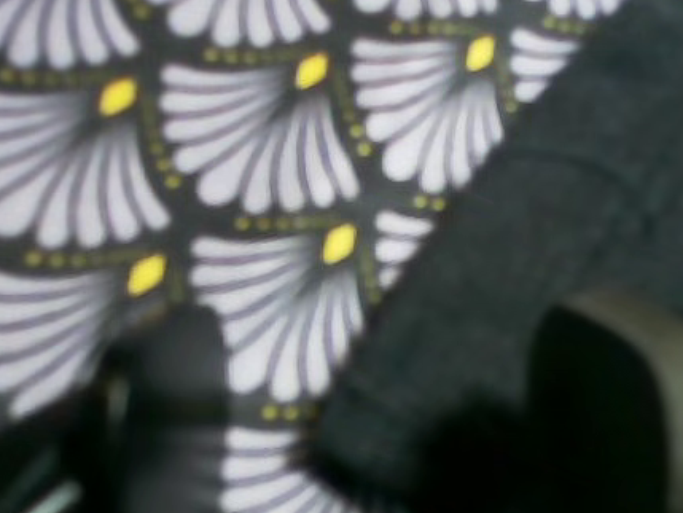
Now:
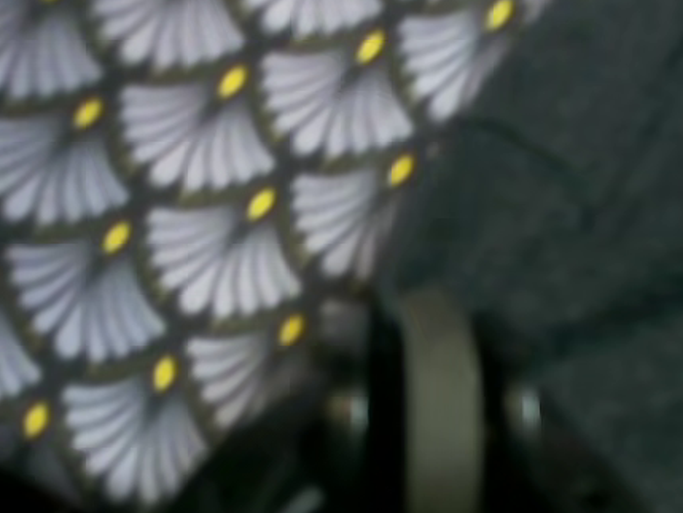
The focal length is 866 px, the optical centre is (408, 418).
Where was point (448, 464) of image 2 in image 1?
moved
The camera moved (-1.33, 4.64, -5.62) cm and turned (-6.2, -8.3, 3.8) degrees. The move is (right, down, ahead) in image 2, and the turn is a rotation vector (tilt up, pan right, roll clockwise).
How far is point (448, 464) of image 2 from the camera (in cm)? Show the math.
Match in image 1: it moved, so can't triangulate
Depth by eye ≈ 9.8 cm
